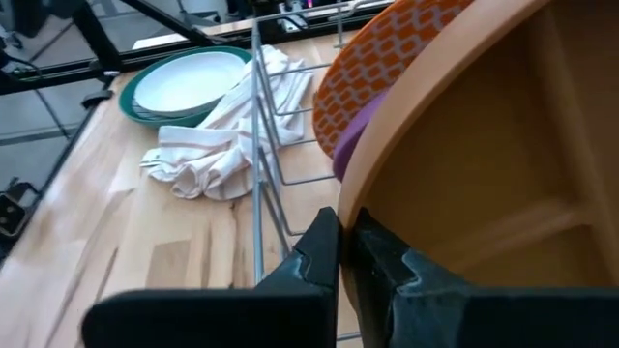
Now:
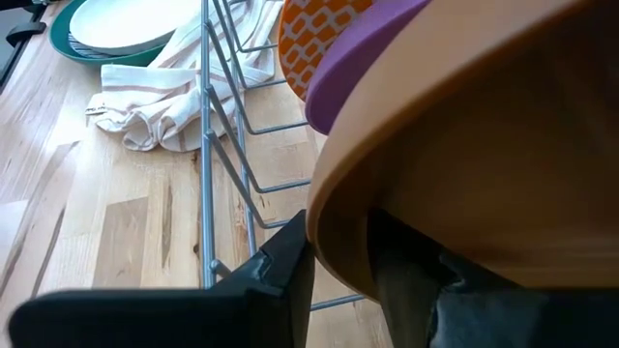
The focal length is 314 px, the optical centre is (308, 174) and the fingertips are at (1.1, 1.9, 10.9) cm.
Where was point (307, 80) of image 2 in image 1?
[333, 141]
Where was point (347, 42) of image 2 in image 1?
[367, 114]
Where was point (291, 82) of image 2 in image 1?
[321, 142]
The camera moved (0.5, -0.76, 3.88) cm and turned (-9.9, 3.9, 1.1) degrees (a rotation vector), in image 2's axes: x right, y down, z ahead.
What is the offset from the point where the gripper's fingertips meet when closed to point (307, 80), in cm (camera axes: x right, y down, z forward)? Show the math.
Match in image 1: (333, 141)
Lens distortion: small
With the camera's turn undone = (333, 141) rotated by (9.9, -3.9, -1.1) degrees = (311, 84)
Disparity in x = 311 - 307 = 4 px, too small to triangulate
Depth ≈ 22.2 cm
Right of the camera = (x - centre x) · depth / focal length = (307 - 308) · 22.2 / 314 = -0.1 cm
Down from the camera = (y - centre y) · depth / focal length = (80 - 174) · 22.2 / 314 = -6.6 cm
Offset = (right, down, depth) - fingertips = (-0.1, -6.6, 22.2) - (1.1, 1.9, 10.9) = (-1.2, -8.5, 11.3) cm
Would the fingertips close on that exact spot? no
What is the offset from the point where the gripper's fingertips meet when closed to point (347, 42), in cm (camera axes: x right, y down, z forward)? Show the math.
Match in image 1: (367, 114)
Lens distortion: small, but the parallax is too slight for a reliable depth
Depth ≈ 14.3 cm
Right of the camera = (x - centre x) · depth / focal length = (347 - 308) · 14.3 / 314 = 1.8 cm
Down from the camera = (y - centre y) · depth / focal length = (42 - 174) · 14.3 / 314 = -6.0 cm
Offset = (right, down, depth) - fingertips = (1.8, -6.0, 14.3) - (1.1, 1.9, 10.9) = (0.7, -7.9, 3.4) cm
Would the fingertips close on that exact spot? no
